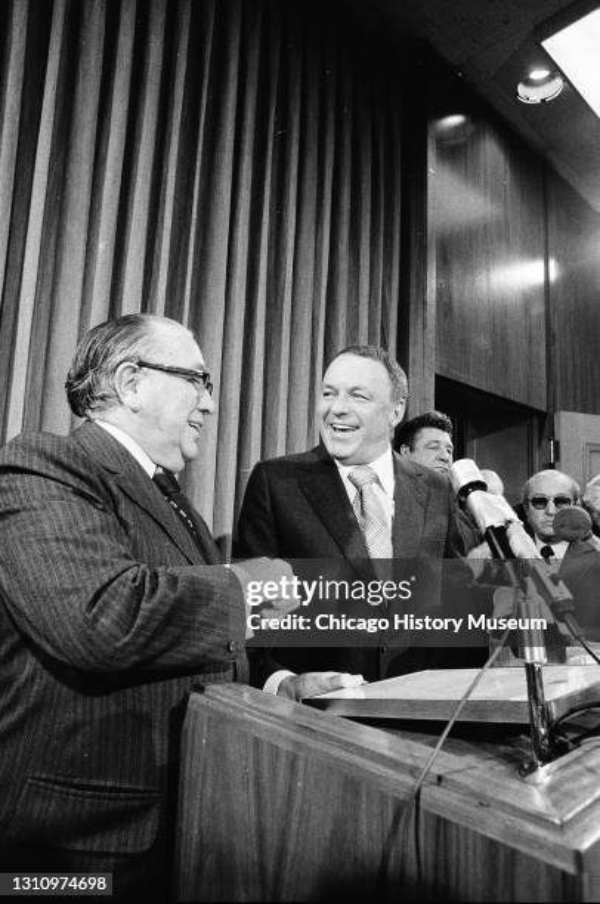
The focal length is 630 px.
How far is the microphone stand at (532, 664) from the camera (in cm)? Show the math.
Edge pixels: (523, 564), (543, 765)
Physical size across the line of sight ≈ 19.0 cm
Apparent size = √((543 - 523)² + (765 - 564)²) = 202 px
Distance from the camera = focal length · physical size / apparent size = 630 · 19.0 / 202 = 59.3 cm
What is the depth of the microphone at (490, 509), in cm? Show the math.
Edge pixels: (459, 459), (521, 559)
Physical size across the line of sight ≈ 14.5 cm
Apparent size = √((521 - 459)² + (559 - 459)²) = 118 px
Distance from the camera = focal length · physical size / apparent size = 630 · 14.5 / 118 = 77.4 cm
